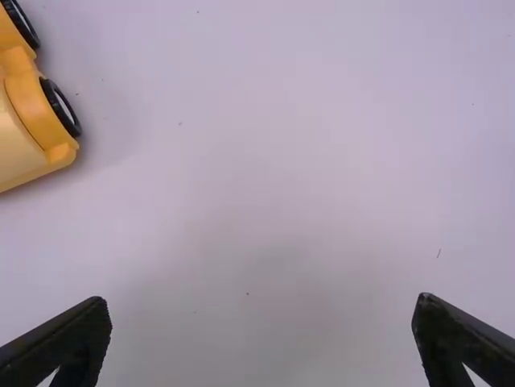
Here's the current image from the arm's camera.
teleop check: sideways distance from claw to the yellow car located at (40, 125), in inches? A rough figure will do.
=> Just about 4 in left.
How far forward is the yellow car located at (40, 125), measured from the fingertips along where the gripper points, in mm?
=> Approximately 58 mm.
